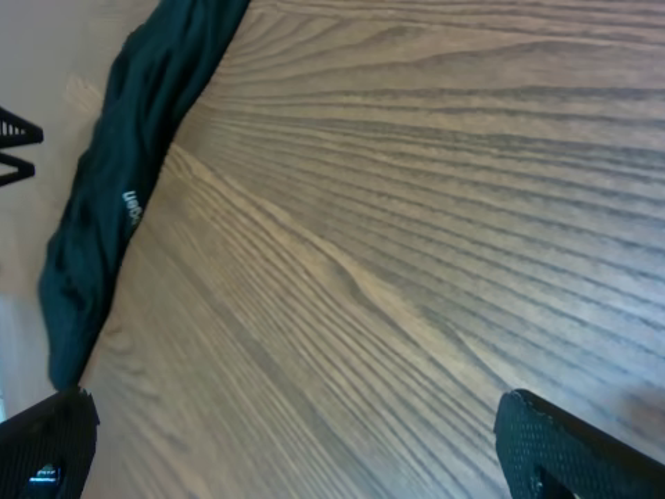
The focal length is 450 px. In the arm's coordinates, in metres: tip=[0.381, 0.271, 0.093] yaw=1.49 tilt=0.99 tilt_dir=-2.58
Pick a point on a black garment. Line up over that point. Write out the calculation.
Black garment: at (175, 49)
Spot straight below the gripper: (482, 403)
Error right in the picture ~ -0.224 m
Error up in the picture ~ 0.285 m
Picture right, in the arm's axes = (cos(yaw), sin(yaw)) = (cos(1.49), sin(1.49)) = (0.081, 0.997)
Picture up, in the arm's axes = (-sin(yaw), cos(yaw)) = (-0.997, 0.081)
Move = error right * picture right + error up * picture up = -0.224 * (0.081, 0.997) + 0.285 * (-0.997, 0.081) = (-0.302, -0.200) m
Target = tip + move = (0.381, 0.271) + (-0.302, -0.200) = (0.079, 0.071) m
Distance to move = sqrt((-0.302)**2 + (-0.200)**2) = 0.362 m
Lined up before the move (within 0.02 m)? 0.362 >= 0.02, so no
